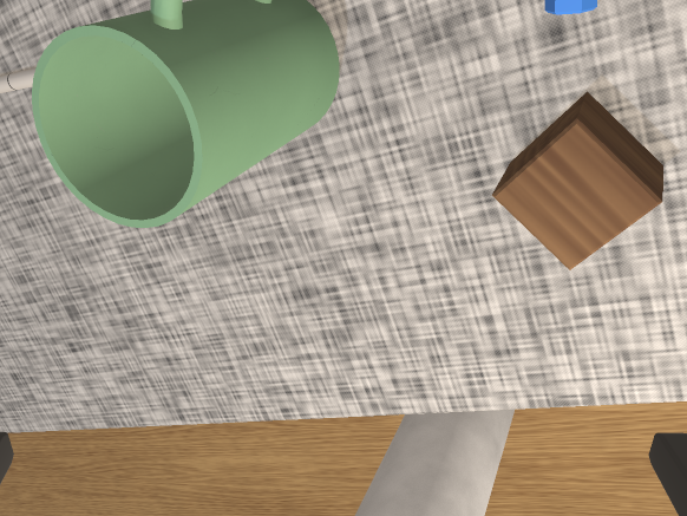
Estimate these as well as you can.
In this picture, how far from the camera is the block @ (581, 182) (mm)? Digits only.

244

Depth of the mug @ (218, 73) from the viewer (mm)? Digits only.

222

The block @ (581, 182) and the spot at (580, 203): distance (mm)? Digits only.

8

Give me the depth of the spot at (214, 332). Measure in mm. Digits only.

404

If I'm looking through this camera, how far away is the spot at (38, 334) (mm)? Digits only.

470

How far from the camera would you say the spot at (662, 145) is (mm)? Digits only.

267

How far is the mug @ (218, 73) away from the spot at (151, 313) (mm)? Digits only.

229

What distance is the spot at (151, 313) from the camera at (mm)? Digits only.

417

